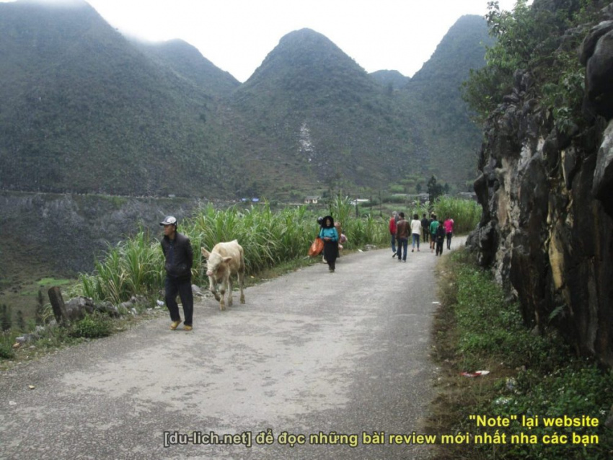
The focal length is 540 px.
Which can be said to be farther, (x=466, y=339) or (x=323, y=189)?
(x=323, y=189)

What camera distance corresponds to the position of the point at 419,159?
252 ft

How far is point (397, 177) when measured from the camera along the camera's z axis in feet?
235

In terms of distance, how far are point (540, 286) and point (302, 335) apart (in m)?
3.44

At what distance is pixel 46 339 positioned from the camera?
7586 millimetres

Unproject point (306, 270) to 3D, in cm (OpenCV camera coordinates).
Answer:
(-1, 119, 1583)

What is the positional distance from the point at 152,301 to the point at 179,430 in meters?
6.05

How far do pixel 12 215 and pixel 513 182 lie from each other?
134 ft

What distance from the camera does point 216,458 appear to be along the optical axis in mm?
4246

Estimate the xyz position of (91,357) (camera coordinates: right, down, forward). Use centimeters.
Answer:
(-269, 160, 679)

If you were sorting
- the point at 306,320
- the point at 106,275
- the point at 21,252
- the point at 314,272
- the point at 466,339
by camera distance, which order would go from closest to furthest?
the point at 466,339, the point at 306,320, the point at 106,275, the point at 314,272, the point at 21,252

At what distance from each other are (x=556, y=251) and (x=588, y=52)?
2.21m

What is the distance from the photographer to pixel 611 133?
437cm

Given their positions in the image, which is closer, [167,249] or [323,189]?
[167,249]

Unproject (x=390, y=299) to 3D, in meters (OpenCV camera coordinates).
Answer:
(1.75, 1.45, 11.30)

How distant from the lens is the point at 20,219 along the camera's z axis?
4041 centimetres

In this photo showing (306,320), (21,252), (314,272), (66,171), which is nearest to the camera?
(306,320)

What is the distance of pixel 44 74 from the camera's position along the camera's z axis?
66.4 meters

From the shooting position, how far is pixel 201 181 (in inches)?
2371

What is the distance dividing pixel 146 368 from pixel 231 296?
13.3 ft

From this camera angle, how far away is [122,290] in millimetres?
11500

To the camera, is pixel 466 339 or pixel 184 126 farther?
pixel 184 126

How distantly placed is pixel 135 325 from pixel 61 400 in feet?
11.0
